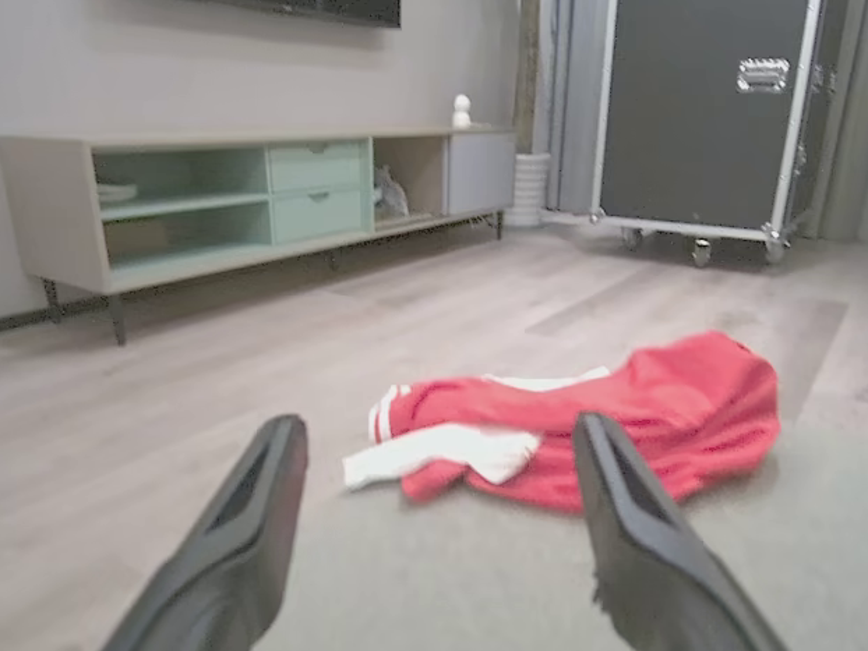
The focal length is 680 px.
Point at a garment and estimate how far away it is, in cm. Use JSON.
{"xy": [692, 388], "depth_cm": 41.8}
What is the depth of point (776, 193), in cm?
242.4
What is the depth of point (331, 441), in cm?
125.5
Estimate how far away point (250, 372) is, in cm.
158.9
